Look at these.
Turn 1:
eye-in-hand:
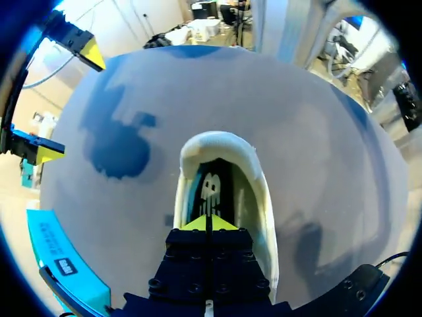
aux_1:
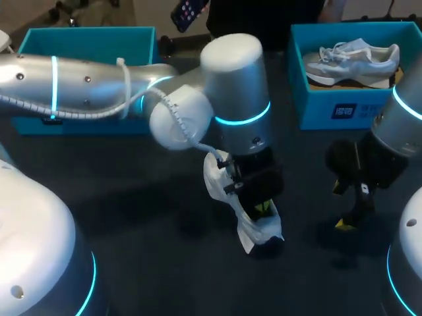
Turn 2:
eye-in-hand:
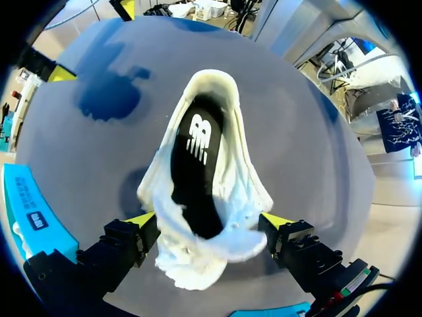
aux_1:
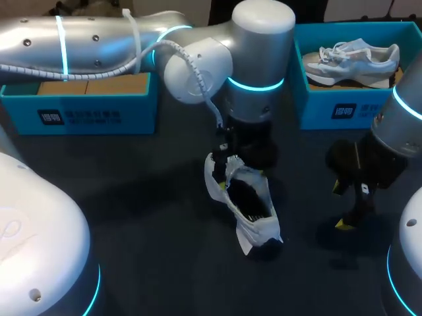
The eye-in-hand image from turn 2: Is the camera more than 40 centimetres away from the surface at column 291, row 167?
no
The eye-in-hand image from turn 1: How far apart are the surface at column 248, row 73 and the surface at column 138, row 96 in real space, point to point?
roughly 23.0 centimetres
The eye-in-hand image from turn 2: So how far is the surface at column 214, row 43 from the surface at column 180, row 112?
roughly 25.0 centimetres
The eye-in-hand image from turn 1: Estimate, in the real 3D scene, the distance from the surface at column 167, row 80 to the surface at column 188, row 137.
roughly 14.8 centimetres
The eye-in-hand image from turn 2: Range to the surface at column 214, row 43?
roughly 23.8 centimetres
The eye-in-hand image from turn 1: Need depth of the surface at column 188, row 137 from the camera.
roughly 20.6 centimetres
